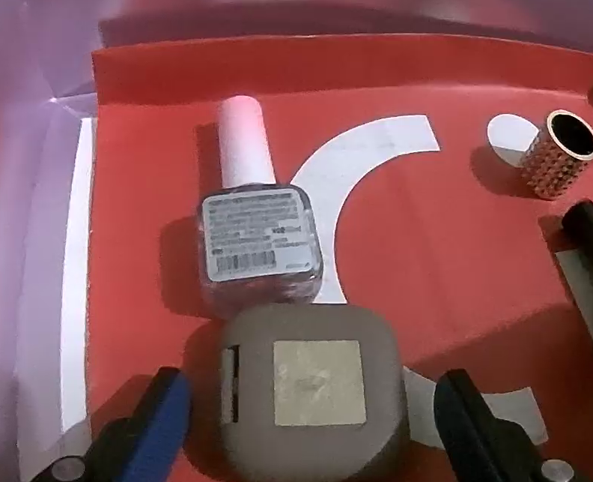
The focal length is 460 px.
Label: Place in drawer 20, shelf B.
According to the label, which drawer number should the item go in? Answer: Drawer 20
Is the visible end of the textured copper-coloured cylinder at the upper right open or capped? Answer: Open
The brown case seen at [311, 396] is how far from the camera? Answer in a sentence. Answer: It's roughly 4.2 in from the lens.
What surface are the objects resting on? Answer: They are resting on a red sheet with white printed shapes, inside a purple container.
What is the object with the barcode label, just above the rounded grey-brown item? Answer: A nail polish bottle
